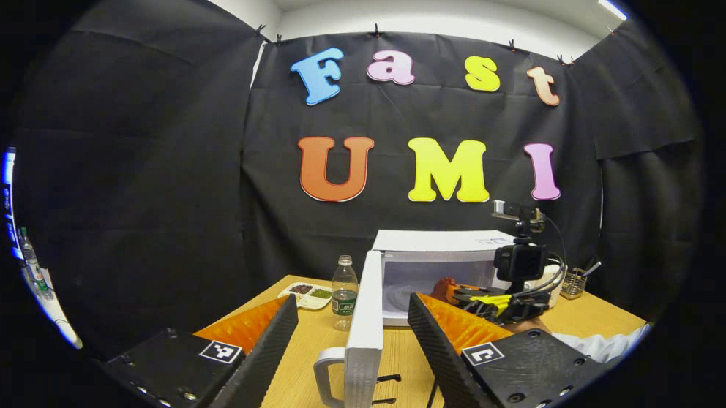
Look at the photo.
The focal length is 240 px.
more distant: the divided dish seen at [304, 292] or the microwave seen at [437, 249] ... the divided dish
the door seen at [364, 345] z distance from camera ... 14 cm
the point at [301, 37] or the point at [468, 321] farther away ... the point at [301, 37]
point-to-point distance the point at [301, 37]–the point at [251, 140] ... 74 cm
